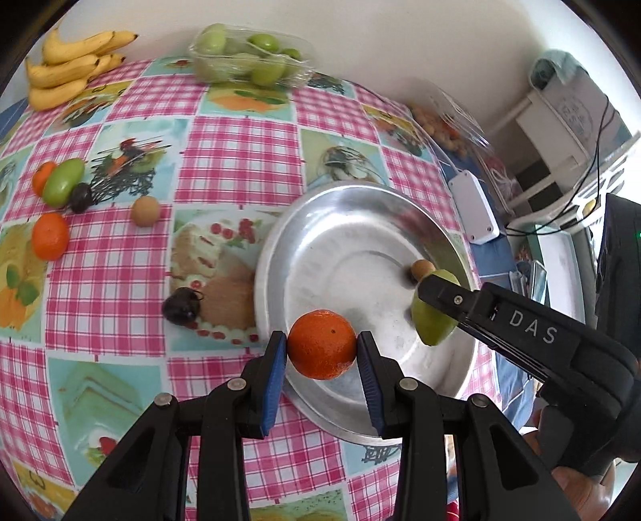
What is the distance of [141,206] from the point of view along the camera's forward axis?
14.7 cm

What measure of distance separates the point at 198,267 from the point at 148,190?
0.301ft

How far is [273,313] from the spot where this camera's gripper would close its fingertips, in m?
0.05

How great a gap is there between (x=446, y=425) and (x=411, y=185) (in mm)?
312

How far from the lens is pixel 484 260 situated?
33.4 cm

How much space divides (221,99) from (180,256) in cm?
21.7

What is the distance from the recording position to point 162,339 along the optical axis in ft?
0.48

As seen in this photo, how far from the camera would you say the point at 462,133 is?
1.121 ft

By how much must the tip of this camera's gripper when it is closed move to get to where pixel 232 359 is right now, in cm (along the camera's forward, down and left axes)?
(3.3, 2.6, 6.3)

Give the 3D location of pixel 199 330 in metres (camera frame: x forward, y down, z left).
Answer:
(0.160, 0.039, 0.087)

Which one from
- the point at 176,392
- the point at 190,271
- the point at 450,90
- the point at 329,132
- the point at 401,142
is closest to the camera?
the point at 176,392

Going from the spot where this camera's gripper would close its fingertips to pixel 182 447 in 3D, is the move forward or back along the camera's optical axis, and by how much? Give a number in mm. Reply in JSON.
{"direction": "back", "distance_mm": 73}

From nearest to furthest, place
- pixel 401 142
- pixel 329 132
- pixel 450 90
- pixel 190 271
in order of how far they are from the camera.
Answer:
pixel 190 271 < pixel 329 132 < pixel 401 142 < pixel 450 90

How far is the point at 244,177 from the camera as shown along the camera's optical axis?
8.41 inches

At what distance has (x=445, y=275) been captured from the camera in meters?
0.16

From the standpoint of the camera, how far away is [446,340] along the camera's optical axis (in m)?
0.24

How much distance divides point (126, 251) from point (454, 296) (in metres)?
0.23

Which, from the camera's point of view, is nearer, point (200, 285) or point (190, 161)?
point (200, 285)

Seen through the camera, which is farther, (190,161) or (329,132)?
(329,132)

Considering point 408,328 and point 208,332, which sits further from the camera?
point 408,328

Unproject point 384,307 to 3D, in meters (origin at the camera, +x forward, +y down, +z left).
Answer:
(0.228, 0.030, -0.062)

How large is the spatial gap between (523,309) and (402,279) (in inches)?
7.20

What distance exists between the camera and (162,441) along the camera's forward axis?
47mm

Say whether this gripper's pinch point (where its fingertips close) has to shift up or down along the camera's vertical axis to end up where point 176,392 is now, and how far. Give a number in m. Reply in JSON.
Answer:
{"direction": "down", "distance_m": 0.048}

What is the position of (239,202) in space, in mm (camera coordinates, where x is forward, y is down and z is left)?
(203, -64, 71)

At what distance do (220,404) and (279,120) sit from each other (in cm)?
29.6

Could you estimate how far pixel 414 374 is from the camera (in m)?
0.22
